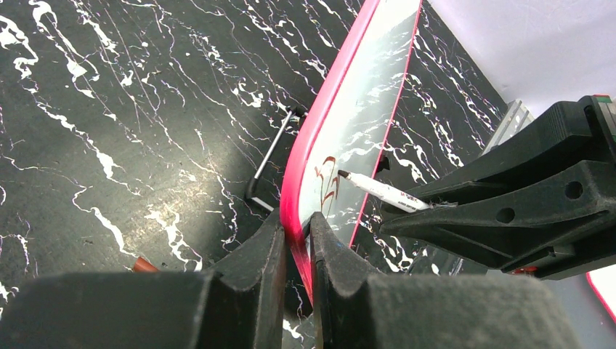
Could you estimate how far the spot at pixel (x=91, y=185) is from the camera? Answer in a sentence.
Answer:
That's 11.9 in.
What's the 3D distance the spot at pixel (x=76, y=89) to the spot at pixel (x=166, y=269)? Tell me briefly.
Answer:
Estimated: 8.2 in.
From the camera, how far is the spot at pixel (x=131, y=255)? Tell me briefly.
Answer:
Roughly 11.9 in from the viewpoint.
